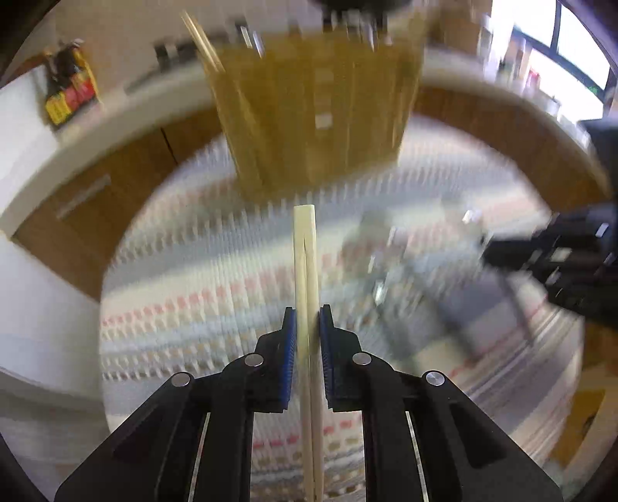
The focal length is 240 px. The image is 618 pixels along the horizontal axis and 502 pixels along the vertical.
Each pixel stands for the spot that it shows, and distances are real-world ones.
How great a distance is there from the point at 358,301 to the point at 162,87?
0.32m

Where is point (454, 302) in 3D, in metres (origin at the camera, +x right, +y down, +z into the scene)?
(0.126, 0.040, 0.176)

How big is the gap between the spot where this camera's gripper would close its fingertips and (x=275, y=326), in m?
0.05

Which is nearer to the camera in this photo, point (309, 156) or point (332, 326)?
point (332, 326)

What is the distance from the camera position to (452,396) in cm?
5.6

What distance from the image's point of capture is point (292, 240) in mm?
209

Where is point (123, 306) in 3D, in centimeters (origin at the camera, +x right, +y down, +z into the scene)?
(-18.2, 5.0, 17.8)

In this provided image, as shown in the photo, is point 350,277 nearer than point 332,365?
No

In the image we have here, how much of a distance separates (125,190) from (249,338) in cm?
32.3

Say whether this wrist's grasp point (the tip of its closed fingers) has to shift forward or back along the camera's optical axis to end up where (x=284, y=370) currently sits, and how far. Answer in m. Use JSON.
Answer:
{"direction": "back", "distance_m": 0.051}

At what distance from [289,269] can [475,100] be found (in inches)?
26.01

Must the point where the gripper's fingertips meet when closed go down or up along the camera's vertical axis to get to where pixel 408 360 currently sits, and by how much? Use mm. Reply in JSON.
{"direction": "down", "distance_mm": 43}

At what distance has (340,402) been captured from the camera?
6.9cm

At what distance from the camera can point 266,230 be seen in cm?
21.5

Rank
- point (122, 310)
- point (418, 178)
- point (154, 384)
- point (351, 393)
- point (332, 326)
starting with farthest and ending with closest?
point (418, 178) > point (122, 310) > point (154, 384) > point (332, 326) > point (351, 393)

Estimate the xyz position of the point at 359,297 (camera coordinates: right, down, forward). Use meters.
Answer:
(0.039, 0.033, 0.182)

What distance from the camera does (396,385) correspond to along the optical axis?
0.215 ft

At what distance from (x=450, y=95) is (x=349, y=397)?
0.62m

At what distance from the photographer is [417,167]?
258 mm

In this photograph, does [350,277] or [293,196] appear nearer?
[350,277]

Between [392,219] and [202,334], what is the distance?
0.20 meters

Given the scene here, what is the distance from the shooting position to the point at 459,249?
201 mm

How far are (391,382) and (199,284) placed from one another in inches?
6.89

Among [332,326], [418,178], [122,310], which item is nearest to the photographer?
[332,326]

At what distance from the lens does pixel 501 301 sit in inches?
6.77

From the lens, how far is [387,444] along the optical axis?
4.4 centimetres

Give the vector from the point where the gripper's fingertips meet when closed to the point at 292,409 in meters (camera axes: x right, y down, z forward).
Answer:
(-0.011, 0.073, 0.011)
